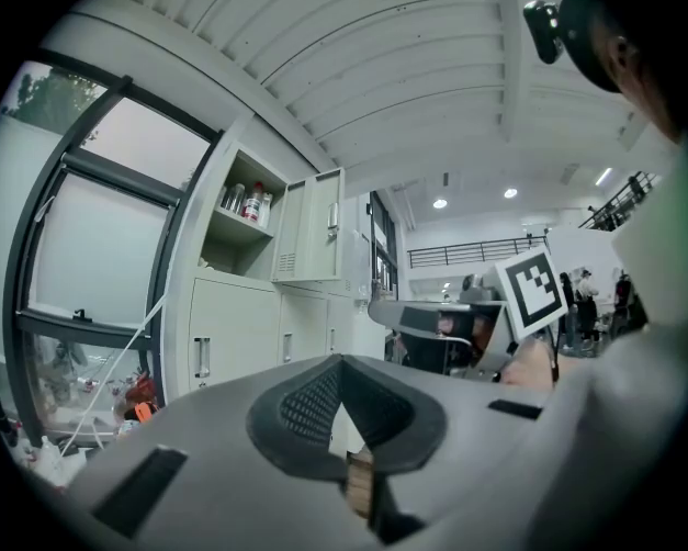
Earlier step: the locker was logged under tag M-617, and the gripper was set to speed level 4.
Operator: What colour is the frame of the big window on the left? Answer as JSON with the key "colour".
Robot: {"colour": "black"}
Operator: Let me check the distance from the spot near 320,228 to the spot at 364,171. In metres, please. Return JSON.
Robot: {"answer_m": 1.50}
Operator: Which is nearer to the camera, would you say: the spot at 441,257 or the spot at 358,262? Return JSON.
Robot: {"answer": "spot at 358,262"}
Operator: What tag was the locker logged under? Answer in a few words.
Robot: Tag M-617
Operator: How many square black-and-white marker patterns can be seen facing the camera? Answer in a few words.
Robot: Just one marker
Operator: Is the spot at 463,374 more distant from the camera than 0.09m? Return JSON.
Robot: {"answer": true}
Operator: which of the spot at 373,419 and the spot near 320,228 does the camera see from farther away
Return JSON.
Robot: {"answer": "spot near 320,228"}
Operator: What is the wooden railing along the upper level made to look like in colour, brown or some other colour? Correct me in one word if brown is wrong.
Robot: Black
